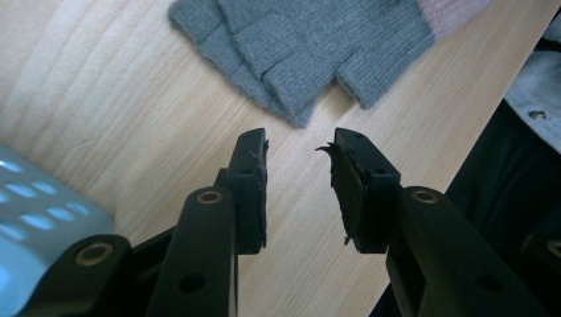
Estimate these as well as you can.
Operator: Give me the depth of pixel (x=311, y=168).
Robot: Estimated at 16.6 cm.
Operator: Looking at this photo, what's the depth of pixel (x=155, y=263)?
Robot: 6.9 cm.
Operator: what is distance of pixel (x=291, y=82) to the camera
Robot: I'd say 15.3 cm.
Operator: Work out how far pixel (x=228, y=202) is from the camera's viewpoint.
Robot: Looks like 7.4 cm.
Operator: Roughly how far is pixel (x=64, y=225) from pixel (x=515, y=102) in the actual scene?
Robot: Just about 28.6 cm.
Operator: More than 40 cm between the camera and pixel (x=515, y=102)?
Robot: No
